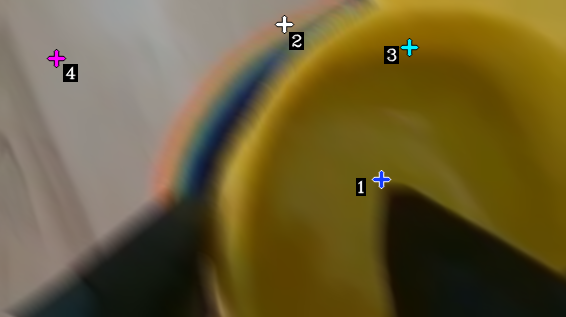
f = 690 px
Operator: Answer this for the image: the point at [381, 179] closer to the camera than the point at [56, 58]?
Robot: Yep.
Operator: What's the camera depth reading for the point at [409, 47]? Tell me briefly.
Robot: About 4.2 inches.
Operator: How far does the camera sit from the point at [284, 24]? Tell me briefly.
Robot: Looks like 6.9 inches.
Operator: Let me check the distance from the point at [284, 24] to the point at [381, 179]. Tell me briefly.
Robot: Close to 2.8 inches.
